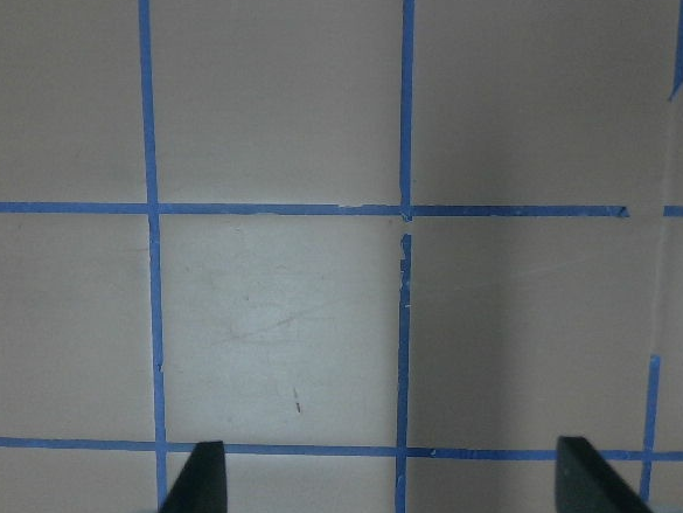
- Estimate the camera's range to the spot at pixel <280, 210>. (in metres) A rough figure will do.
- approx. 0.51 m
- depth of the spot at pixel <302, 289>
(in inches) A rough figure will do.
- approx. 21 in
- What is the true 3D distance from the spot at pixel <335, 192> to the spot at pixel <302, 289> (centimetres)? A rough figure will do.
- approx. 10 cm
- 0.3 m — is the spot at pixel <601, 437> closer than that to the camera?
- no
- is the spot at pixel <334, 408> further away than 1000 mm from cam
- no
